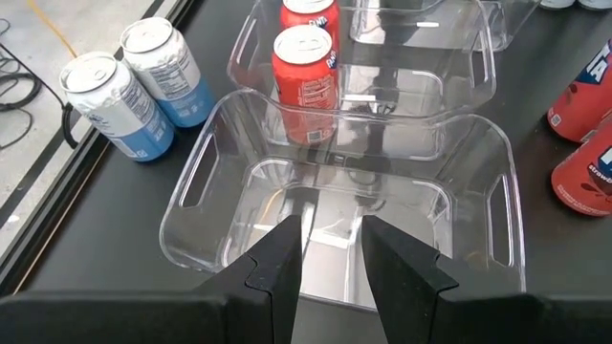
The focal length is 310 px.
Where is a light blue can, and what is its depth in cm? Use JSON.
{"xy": [158, 55], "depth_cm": 31.3}
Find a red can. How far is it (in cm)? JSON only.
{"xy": [579, 111], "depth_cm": 32.9}
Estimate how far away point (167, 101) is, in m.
0.358
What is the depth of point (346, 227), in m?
0.332
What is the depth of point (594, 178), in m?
0.281
